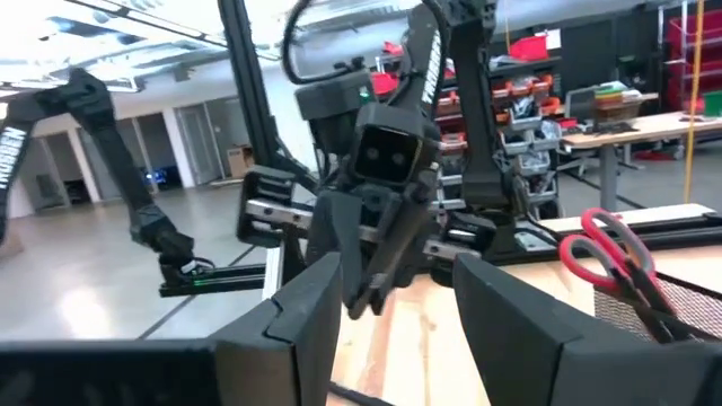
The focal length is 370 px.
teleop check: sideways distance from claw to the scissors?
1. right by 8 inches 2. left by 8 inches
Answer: 1. right by 8 inches
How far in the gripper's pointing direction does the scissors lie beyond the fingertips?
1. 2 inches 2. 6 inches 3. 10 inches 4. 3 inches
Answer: 2. 6 inches
